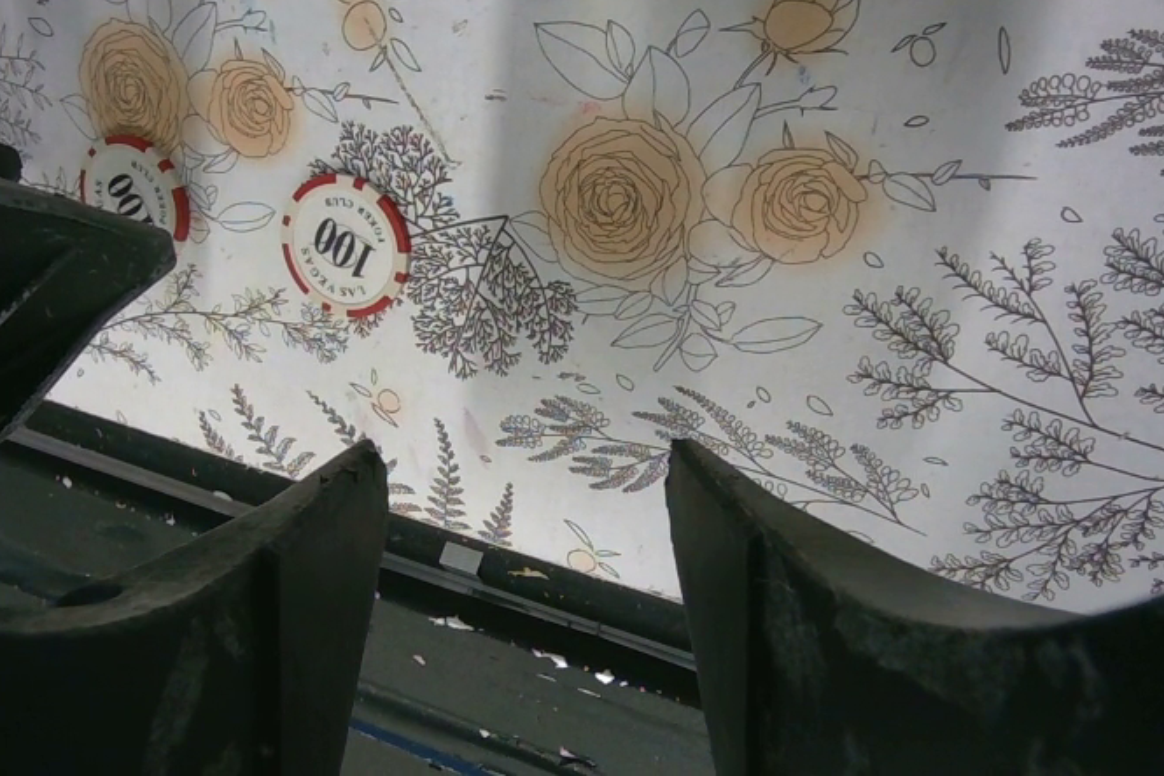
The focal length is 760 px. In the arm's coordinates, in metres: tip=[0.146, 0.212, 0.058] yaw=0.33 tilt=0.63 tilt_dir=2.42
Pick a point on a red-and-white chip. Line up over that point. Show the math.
Red-and-white chip: pixel (345, 237)
Going straight down, the gripper lands at: (602, 367)
Gap right in the picture ≈ -0.074 m
Gap up in the picture ≈ 0.032 m
Picture right, in the arm's axes = (cos(yaw), sin(yaw)) = (cos(0.33), sin(0.33)) = (0.946, 0.324)
Picture up, in the arm's axes = (-sin(yaw), cos(yaw)) = (-0.324, 0.946)
Move = gap right × picture right + gap up × picture up = -0.074 × (0.946, 0.324) + 0.032 × (-0.324, 0.946) = (-0.080, 0.006) m
Target = tip + move = (0.146, 0.212) + (-0.080, 0.006) = (0.066, 0.218) m
Length of the move = √((-0.080)² + 0.006²) = 0.080 m
Lined up already (within 0.02 m)? 0.080 ≥ 0.02, so no
